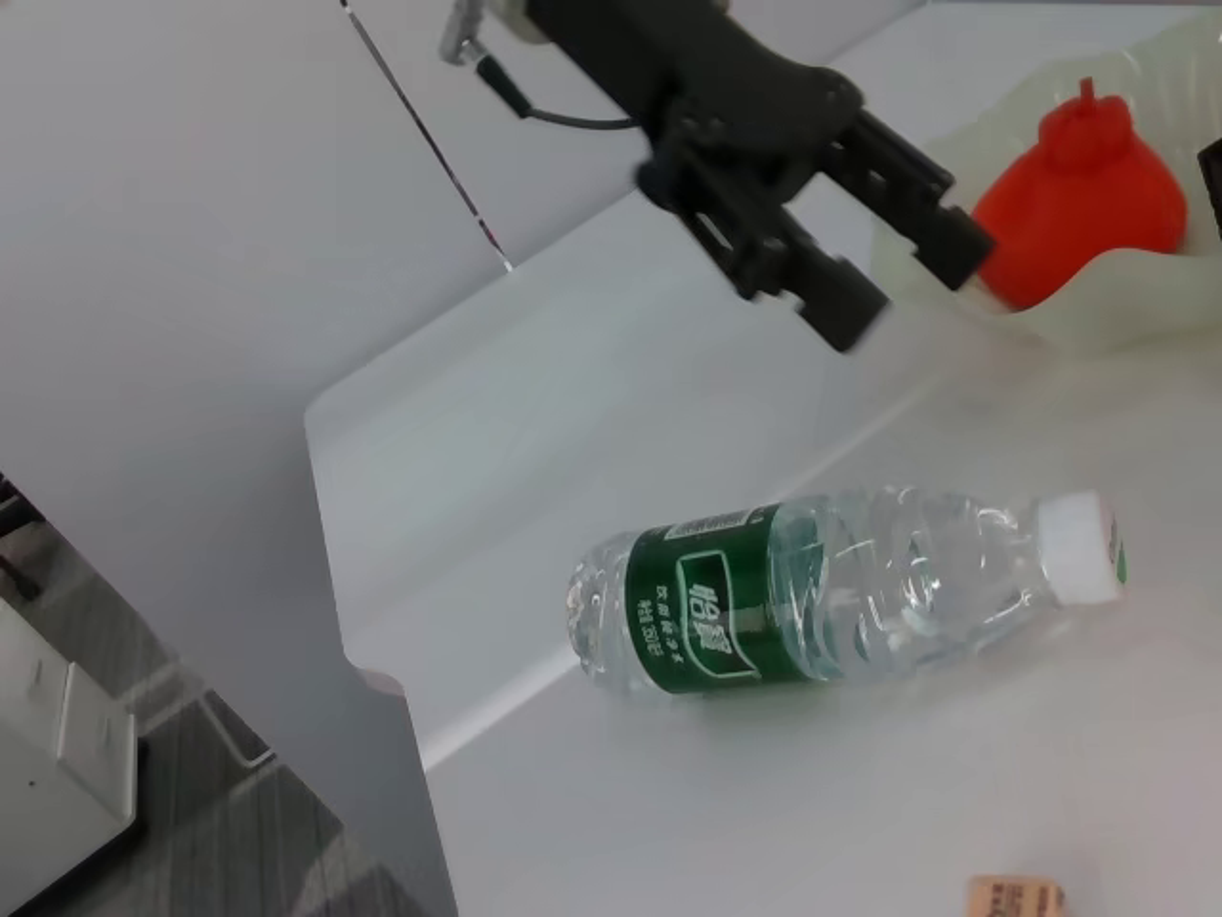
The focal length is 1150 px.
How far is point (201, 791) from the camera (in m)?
2.204
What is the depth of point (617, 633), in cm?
40.4
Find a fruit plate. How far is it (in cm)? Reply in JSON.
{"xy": [1131, 295], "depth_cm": 41.6}
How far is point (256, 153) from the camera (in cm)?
86.3
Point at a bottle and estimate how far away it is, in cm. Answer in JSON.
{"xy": [854, 587], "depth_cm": 36.0}
